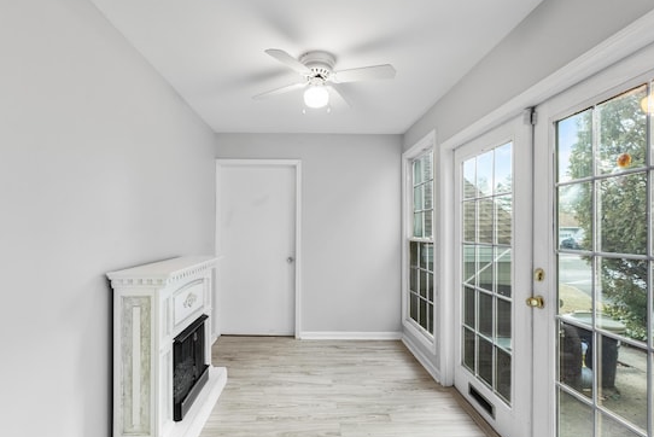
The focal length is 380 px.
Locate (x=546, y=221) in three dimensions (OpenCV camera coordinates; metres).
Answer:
(1.12, 0.02, 1.96)

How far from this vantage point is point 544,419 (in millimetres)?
1932

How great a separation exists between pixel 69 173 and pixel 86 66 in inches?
21.5

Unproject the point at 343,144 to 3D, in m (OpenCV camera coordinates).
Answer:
(0.18, -0.86, 4.40)

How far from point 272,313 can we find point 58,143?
126 inches

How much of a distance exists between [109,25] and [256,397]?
261cm

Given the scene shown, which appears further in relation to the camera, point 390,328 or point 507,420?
point 390,328

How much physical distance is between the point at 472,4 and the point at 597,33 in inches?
23.7

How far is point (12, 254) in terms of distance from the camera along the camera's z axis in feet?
4.32

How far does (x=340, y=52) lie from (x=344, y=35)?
7.9 inches

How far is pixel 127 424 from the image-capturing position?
199 cm

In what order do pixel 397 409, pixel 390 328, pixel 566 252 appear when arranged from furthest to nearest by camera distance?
pixel 390 328 > pixel 397 409 > pixel 566 252

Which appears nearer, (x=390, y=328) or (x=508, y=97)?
(x=508, y=97)

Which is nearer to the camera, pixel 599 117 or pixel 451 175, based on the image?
pixel 599 117

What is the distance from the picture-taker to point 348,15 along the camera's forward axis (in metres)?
1.98

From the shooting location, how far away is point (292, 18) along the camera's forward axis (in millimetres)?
1998

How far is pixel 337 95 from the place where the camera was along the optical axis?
124 inches

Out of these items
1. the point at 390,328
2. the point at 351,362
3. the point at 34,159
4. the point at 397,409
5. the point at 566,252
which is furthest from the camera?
the point at 390,328

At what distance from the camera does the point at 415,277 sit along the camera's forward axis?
4.13 meters

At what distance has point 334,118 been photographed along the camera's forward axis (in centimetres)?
380

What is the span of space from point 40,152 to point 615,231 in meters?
2.33

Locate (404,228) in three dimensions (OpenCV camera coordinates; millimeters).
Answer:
(887, 120, 4324)

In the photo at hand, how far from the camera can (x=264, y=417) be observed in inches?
100
